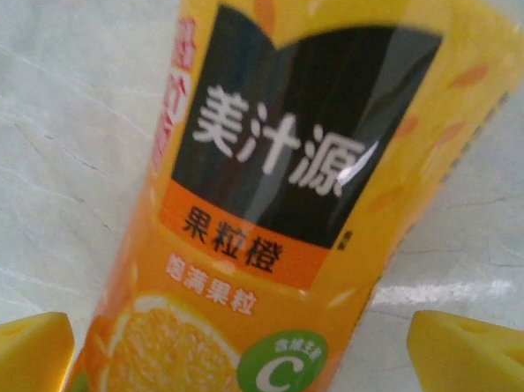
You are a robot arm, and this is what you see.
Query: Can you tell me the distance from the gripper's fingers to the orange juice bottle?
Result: The straight-line distance between the gripper tips and the orange juice bottle is 68 mm.
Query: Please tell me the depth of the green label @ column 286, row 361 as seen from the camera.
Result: In this image, the depth of the green label @ column 286, row 361 is roughly 59 mm.
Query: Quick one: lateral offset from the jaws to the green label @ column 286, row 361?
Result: To be in line with the green label @ column 286, row 361, the fingertips should slide 8 mm to the right.
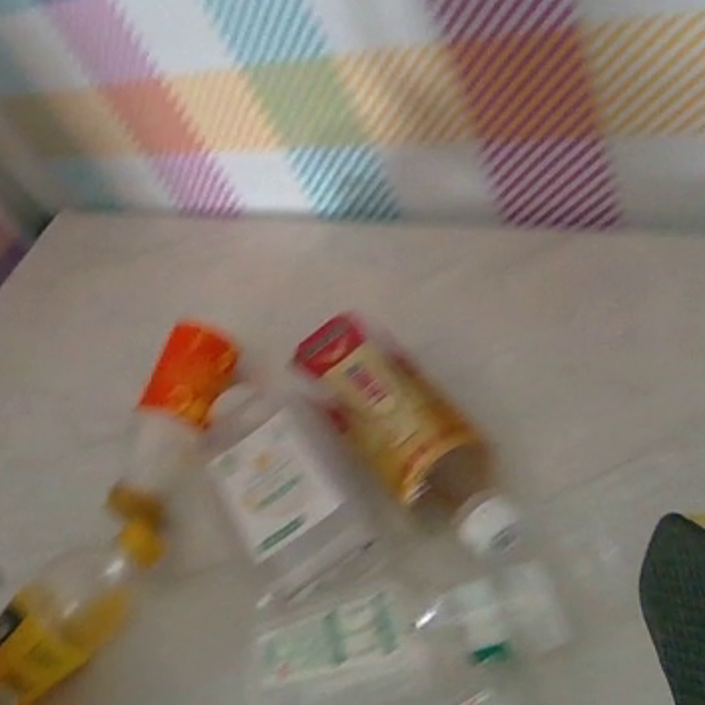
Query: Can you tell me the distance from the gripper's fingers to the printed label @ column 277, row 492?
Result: The straight-line distance between the gripper tips and the printed label @ column 277, row 492 is 398 mm.
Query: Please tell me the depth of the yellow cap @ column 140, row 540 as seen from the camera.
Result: In this image, the depth of the yellow cap @ column 140, row 540 is roughly 510 mm.
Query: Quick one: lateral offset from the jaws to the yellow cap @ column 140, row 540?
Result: To be in line with the yellow cap @ column 140, row 540, the fingertips should slide 70 mm to the left.
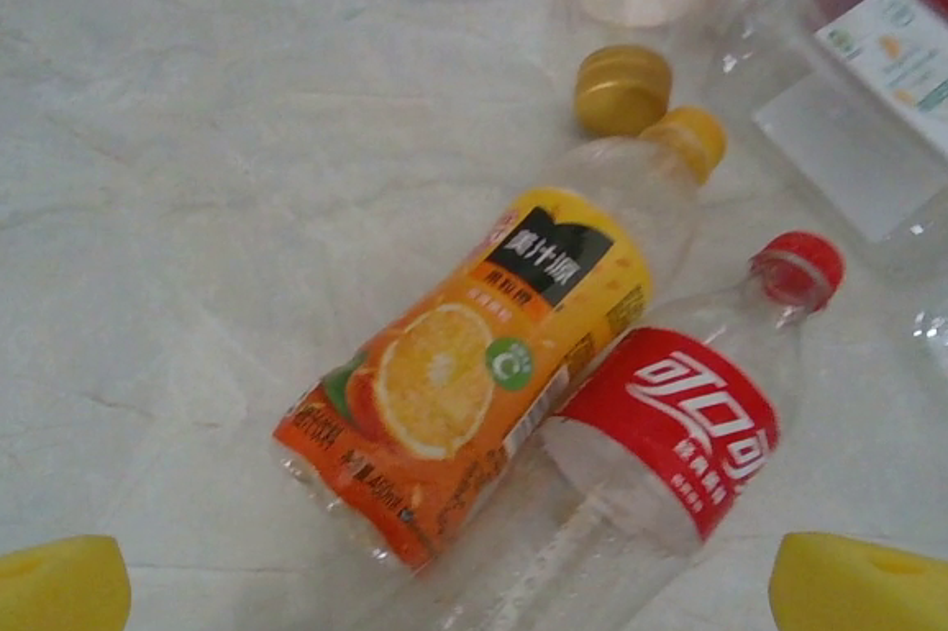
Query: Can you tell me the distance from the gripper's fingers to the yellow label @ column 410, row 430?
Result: The straight-line distance between the gripper tips and the yellow label @ column 410, row 430 is 86 mm.
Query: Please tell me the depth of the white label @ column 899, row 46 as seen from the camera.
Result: In this image, the depth of the white label @ column 899, row 46 is roughly 270 mm.
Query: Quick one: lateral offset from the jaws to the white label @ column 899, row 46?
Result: To be in line with the white label @ column 899, row 46, the fingertips should slide 193 mm to the right.
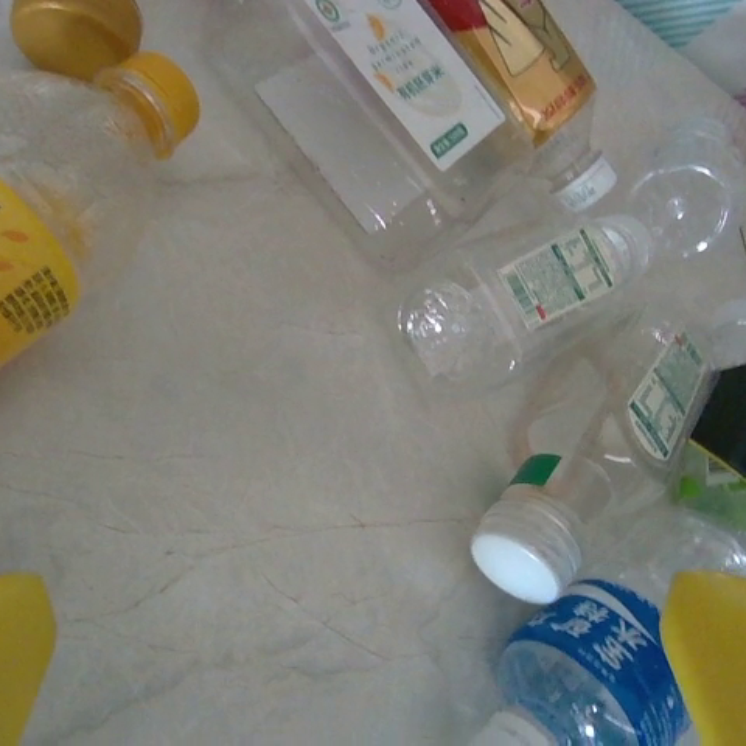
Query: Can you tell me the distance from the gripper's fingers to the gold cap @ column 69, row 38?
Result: The straight-line distance between the gripper tips and the gold cap @ column 69, row 38 is 203 mm.
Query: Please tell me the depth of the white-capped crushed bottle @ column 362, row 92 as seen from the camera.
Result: In this image, the depth of the white-capped crushed bottle @ column 362, row 92 is roughly 236 mm.
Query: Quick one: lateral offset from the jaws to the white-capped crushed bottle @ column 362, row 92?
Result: To be in line with the white-capped crushed bottle @ column 362, row 92, the fingertips should slide 4 mm to the right.
